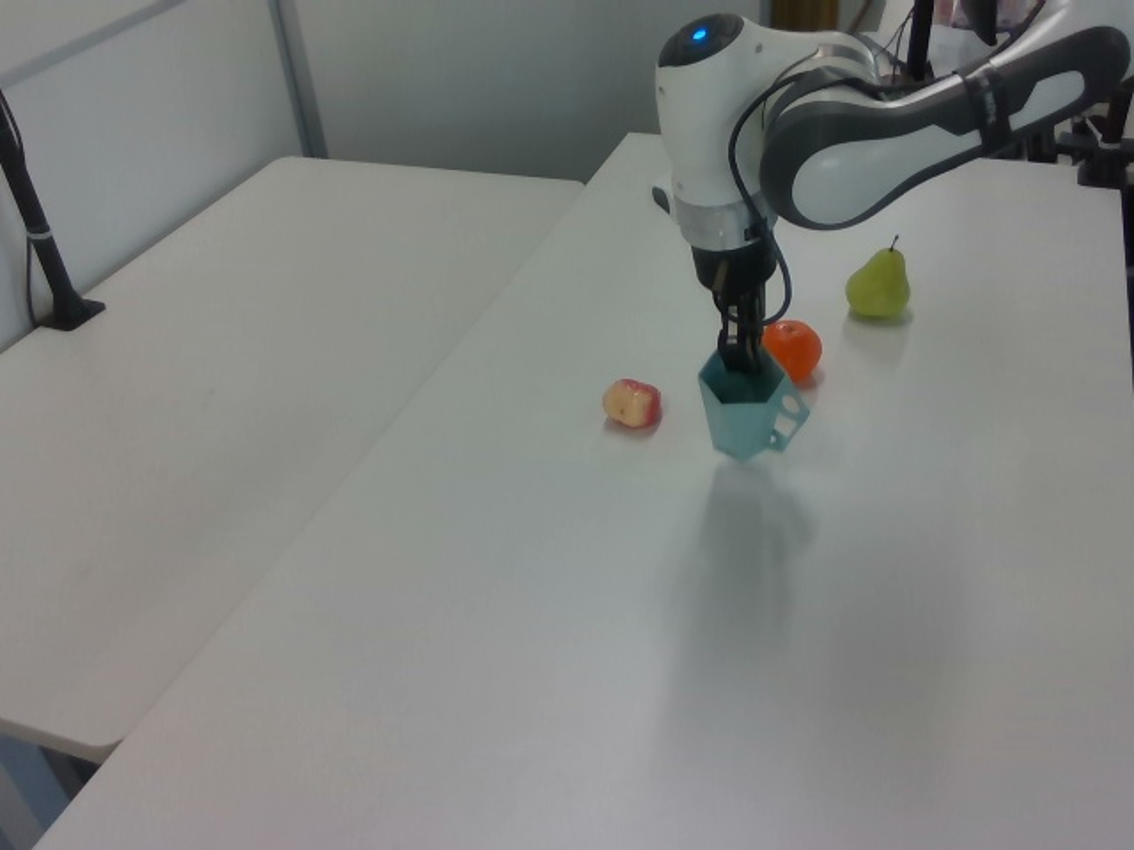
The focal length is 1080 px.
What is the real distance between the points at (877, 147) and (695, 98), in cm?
15.1
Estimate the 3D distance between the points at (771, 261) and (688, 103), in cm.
18.7
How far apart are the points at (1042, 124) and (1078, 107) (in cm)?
2.6
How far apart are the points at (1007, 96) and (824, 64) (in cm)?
13.9
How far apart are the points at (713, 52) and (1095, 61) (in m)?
0.266
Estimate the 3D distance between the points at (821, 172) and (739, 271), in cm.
19.0
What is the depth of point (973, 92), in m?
0.751
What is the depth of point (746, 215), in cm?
91.3
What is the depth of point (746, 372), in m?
1.072
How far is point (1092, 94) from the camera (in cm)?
75.8
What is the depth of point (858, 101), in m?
0.784
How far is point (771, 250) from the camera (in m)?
0.968
